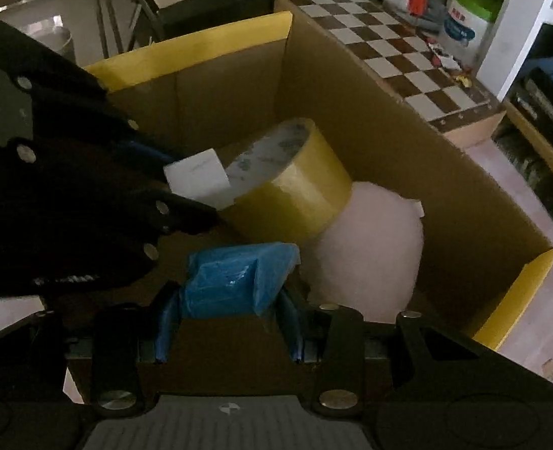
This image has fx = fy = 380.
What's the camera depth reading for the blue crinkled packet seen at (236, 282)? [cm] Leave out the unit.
12.7
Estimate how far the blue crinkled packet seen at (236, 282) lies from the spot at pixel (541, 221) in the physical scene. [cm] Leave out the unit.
36.4
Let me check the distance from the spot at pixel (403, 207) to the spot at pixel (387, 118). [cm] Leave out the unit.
5.5
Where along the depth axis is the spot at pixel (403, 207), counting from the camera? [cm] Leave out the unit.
21.5
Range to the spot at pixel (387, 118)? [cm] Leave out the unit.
21.8
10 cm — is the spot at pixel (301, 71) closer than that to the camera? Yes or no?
No.
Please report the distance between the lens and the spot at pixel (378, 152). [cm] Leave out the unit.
23.6
